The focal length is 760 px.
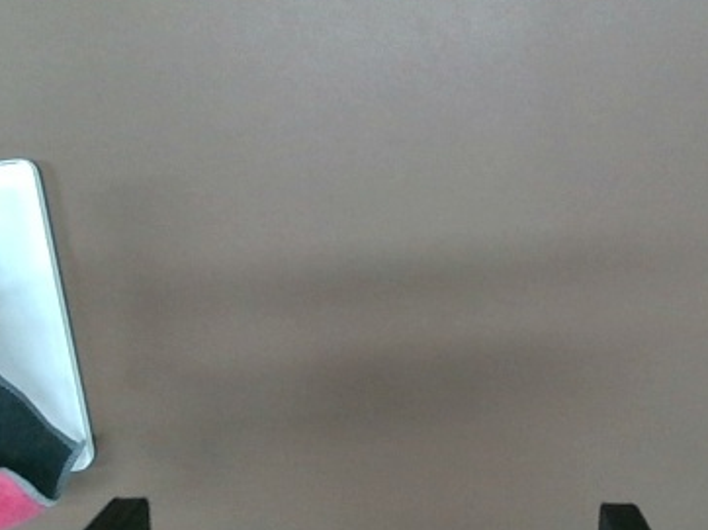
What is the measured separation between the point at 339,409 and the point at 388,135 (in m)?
0.210

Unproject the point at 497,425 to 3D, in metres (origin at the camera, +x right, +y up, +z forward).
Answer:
(0.110, -0.122, 0.576)

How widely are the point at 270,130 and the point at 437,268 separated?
15.6 cm

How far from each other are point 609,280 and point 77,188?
0.394 meters

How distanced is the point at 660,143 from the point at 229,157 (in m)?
0.308

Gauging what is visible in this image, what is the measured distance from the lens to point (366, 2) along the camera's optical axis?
1.705 ft

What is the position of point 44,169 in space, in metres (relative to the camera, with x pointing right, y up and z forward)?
(-0.223, 0.070, 0.568)

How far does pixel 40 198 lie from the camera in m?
0.569

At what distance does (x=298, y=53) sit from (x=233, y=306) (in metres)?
0.190

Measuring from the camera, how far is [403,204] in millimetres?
547

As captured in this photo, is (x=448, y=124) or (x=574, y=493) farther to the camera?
(x=574, y=493)

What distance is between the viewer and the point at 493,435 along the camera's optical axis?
0.578 m

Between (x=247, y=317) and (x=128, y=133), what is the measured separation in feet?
0.519

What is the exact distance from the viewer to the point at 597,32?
19.99 inches

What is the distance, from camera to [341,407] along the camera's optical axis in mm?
585

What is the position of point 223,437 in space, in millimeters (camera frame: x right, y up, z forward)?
(-98, -131, 599)

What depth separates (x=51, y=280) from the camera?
0.578 meters

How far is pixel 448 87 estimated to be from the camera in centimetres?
52.6

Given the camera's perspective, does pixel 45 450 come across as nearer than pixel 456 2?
No

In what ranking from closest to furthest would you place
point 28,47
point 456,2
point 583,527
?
point 456,2 → point 28,47 → point 583,527

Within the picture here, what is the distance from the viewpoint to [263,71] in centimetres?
53.7

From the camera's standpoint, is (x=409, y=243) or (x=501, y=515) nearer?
(x=409, y=243)

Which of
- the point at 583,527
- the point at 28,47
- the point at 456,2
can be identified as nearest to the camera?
the point at 456,2
